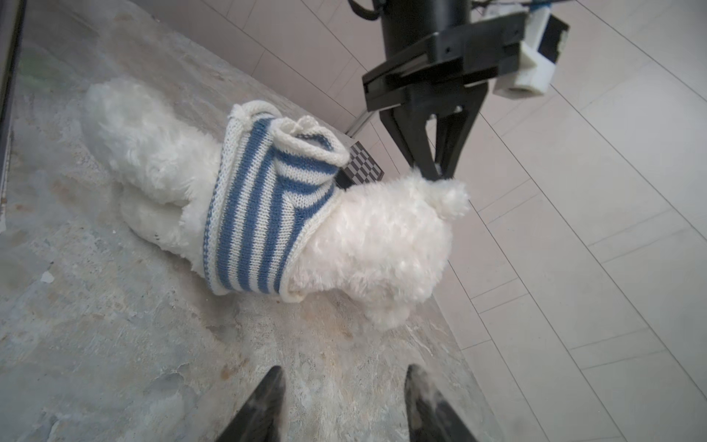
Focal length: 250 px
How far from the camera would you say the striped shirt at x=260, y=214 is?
6.4 in
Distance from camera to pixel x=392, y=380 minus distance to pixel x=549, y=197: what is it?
-6.7 in
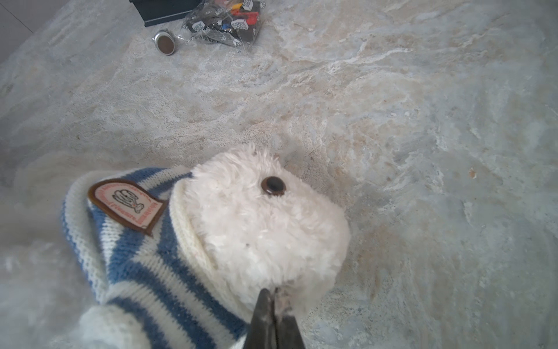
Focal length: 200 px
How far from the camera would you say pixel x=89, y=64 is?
13.6 in
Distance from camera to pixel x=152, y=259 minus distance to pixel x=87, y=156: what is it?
-7.0 in
